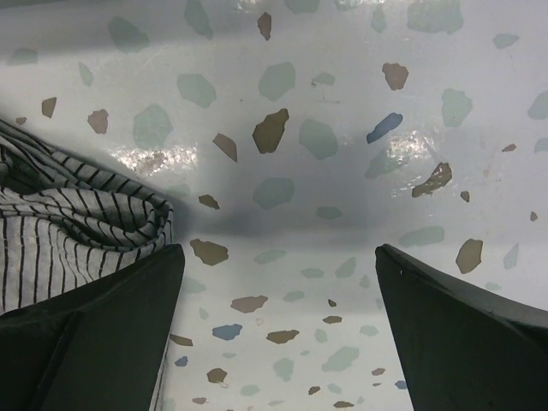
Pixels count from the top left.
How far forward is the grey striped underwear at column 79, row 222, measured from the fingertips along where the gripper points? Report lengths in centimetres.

0.6 centimetres

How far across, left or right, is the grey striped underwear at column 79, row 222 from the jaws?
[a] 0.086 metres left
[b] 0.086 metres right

a

